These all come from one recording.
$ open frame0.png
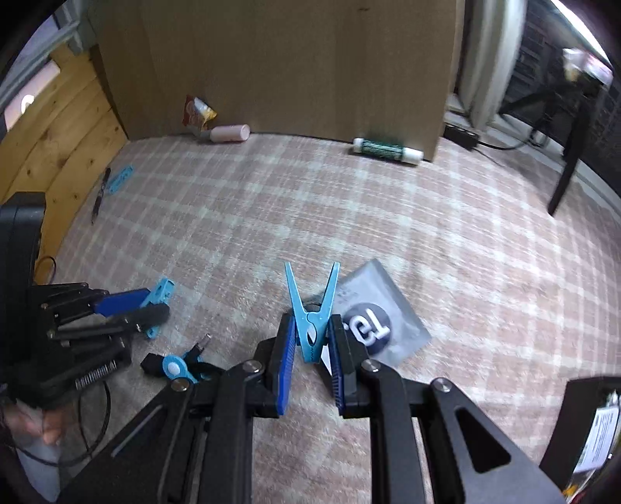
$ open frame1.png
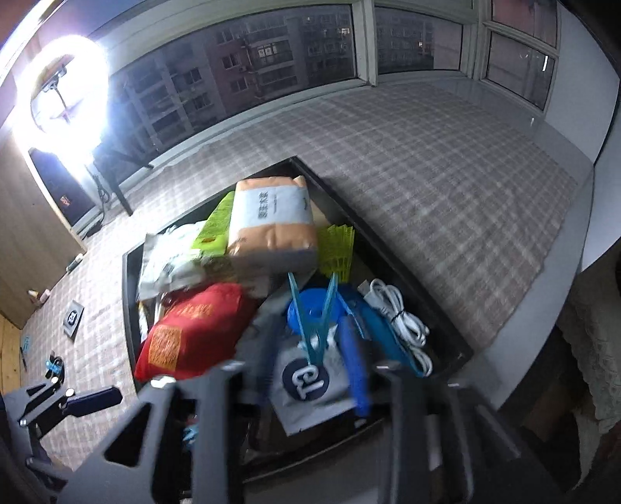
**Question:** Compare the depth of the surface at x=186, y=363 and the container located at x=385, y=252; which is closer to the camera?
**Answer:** The surface at x=186, y=363.

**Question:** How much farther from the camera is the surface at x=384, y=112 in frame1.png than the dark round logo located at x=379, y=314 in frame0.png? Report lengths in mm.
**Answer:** 345 millimetres.

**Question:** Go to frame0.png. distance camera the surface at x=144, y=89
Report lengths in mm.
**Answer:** 189 millimetres.

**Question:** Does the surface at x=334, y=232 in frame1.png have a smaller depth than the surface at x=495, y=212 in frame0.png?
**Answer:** No.

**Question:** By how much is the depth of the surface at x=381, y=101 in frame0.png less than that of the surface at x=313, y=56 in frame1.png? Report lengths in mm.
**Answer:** 352 millimetres.

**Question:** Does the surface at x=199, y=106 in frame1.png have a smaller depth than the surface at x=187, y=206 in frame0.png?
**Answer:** No.

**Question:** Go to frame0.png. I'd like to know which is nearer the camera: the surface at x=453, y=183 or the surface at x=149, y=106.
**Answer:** The surface at x=453, y=183.

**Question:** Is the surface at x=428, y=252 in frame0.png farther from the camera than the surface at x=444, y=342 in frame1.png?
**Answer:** No.

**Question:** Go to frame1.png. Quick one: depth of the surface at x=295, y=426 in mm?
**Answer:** 151 millimetres.

